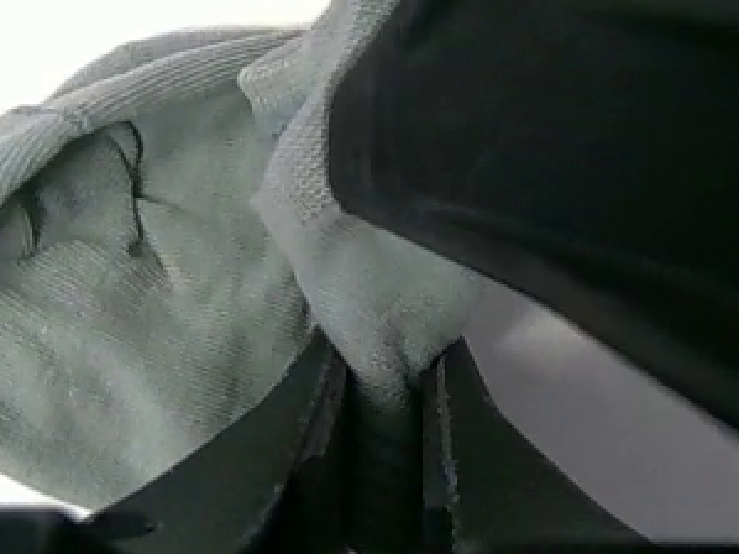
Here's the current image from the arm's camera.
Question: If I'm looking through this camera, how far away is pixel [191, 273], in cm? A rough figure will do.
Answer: 14cm

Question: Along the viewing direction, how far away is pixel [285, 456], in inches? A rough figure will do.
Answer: 4in

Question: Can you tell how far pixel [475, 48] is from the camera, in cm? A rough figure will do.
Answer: 7cm

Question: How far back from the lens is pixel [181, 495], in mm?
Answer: 85mm

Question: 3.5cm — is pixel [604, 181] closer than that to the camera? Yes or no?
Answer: no

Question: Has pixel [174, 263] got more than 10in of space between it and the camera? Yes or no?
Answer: no

